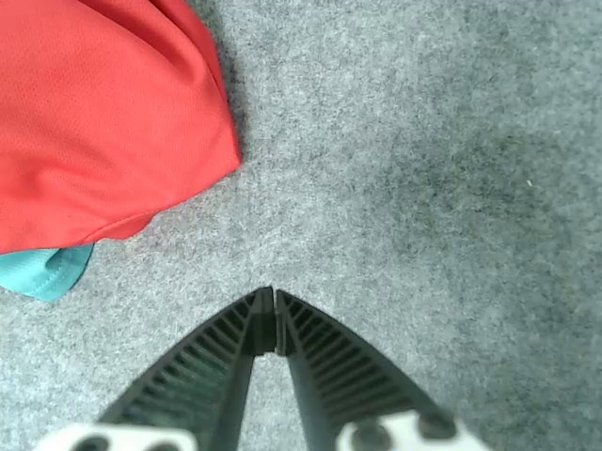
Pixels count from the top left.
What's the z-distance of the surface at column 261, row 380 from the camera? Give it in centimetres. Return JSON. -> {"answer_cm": 22.1}
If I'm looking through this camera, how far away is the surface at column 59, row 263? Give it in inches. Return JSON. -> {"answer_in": 8.6}
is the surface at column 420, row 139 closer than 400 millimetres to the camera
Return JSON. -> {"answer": true}
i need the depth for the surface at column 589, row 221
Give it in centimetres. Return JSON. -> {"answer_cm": 20.1}
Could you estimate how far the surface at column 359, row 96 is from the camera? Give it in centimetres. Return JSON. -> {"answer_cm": 21.5}
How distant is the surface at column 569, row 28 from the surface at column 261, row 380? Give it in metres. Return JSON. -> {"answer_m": 0.229}
